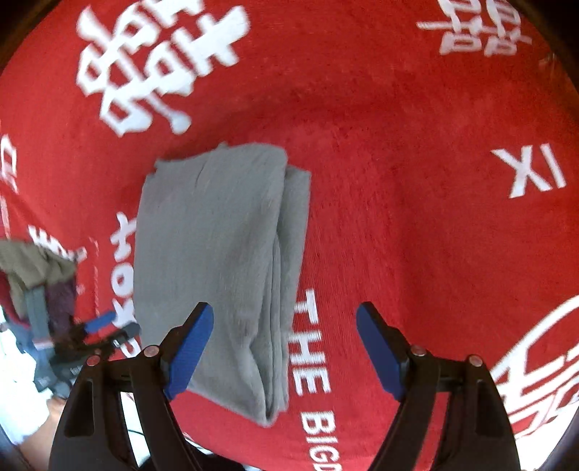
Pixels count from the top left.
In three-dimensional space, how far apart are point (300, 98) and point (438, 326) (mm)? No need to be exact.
Best guess: 281mm.

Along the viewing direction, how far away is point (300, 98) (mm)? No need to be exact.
Around 221mm.

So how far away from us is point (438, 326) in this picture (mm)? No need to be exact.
Its depth is about 158mm.

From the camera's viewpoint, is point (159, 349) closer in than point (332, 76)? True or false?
True

